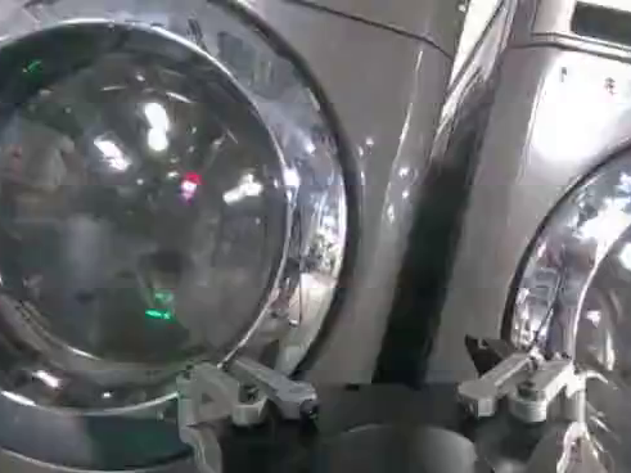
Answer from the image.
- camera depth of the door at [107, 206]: 60.5 centimetres
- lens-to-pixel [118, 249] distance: 60.4 centimetres
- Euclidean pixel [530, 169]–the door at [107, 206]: 56.5 centimetres
